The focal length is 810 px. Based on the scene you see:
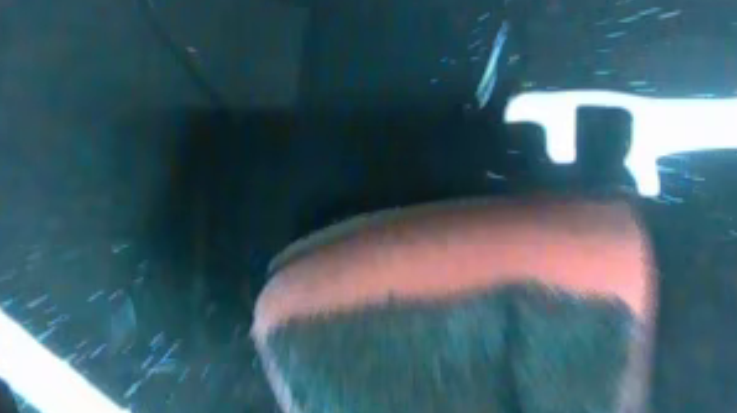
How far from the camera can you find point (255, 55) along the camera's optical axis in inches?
4.52

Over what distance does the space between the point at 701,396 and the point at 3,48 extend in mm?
118

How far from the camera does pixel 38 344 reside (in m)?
0.13

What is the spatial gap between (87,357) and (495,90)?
7.5 cm

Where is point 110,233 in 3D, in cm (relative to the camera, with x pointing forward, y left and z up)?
(12.3, 3.8, -0.4)

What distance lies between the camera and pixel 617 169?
0.385 ft

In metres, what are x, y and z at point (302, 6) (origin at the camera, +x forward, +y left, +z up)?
(0.113, 0.009, 0.028)

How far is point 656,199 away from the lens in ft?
0.39

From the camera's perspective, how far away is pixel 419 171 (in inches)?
4.68

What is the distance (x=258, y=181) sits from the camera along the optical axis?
120 millimetres

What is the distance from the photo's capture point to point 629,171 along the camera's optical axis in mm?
117

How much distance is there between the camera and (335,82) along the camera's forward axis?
4.55 inches

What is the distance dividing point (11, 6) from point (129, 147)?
0.03 m

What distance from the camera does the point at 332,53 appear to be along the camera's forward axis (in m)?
0.11

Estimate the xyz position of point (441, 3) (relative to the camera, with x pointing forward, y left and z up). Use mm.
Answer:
(112, -10, 29)

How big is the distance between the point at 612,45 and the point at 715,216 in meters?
0.03

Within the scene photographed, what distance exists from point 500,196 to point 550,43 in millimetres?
24

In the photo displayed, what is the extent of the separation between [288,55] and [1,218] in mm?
50
